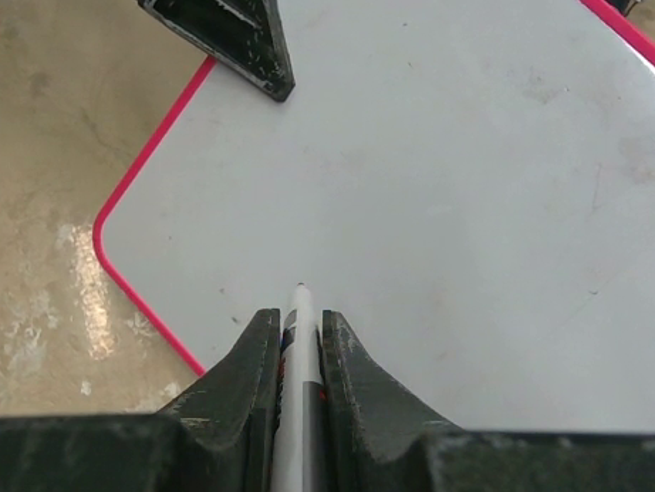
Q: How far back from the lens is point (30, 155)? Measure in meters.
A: 0.400m
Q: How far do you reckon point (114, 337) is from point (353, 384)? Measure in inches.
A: 11.8in
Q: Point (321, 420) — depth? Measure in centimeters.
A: 10.0cm
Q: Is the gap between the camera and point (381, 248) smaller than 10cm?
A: nope
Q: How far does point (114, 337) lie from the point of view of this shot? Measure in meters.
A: 0.357m
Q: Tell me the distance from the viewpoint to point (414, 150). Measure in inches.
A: 10.5in
